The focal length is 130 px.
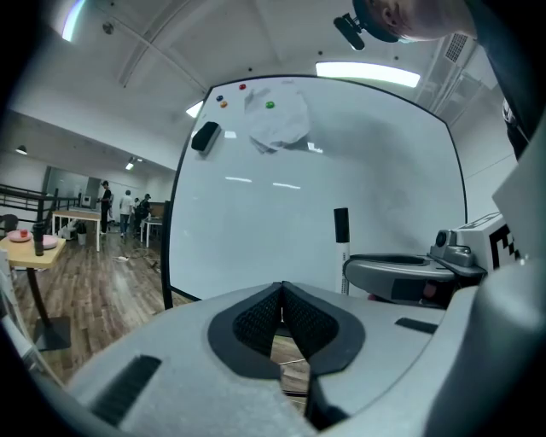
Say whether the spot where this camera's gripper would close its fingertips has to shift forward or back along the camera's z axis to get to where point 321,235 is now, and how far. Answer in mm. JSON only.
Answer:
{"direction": "forward", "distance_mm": 206}

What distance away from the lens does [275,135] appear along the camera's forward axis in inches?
13.56

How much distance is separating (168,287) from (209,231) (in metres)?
0.307

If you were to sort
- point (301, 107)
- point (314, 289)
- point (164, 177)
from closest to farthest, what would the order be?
point (314, 289), point (301, 107), point (164, 177)

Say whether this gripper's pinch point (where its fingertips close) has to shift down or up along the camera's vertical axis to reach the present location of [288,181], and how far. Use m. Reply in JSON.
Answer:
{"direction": "up", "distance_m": 0.153}

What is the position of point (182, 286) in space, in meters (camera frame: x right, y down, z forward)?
(-0.330, 0.242, 0.367)

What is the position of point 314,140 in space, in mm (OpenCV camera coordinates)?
(111, -228, 334)

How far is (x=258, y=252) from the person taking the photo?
337 millimetres

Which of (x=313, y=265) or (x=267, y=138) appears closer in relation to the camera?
(x=313, y=265)

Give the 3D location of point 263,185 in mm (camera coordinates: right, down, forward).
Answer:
(-36, -90, 347)

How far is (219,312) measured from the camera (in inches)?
2.36

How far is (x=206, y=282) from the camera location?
355 mm

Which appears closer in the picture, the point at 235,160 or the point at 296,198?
the point at 296,198

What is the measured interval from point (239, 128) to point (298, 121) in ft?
0.644

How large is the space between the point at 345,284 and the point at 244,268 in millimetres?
274

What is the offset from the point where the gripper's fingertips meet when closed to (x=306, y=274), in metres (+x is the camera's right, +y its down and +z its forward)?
(0.072, 0.093, 0.205)

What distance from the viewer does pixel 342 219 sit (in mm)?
136

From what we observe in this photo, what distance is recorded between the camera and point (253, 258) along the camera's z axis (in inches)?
13.31

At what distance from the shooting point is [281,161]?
34.4 centimetres

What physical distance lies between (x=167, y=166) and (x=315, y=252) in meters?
3.728

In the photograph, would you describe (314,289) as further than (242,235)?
No

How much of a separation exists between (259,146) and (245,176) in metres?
0.102

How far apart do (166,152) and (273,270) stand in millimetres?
3675

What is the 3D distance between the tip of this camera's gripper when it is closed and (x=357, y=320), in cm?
7.2

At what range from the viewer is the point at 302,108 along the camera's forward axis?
301mm

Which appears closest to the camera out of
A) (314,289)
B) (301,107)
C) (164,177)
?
(314,289)

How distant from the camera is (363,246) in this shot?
297mm
